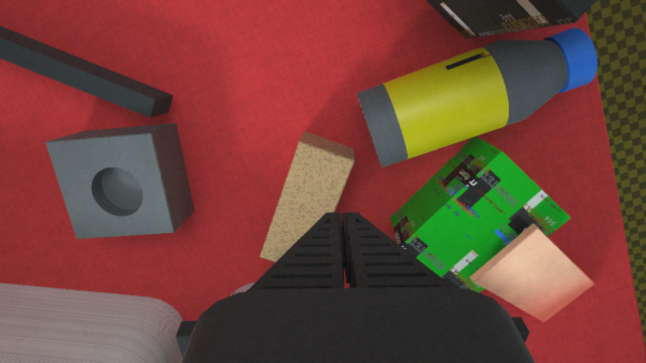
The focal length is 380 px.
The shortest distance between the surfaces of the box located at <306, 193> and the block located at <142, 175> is 2 in.
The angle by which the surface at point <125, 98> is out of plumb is 90 deg.
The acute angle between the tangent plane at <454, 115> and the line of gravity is 83 deg.
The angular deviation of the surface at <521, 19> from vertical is 0 deg.
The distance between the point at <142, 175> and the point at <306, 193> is 4 in.
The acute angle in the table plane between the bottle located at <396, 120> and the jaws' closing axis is 20 deg.
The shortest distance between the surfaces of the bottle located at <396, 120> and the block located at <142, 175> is 4 in.
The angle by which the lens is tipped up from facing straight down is 18 deg.
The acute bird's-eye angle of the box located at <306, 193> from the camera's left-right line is 70 deg.
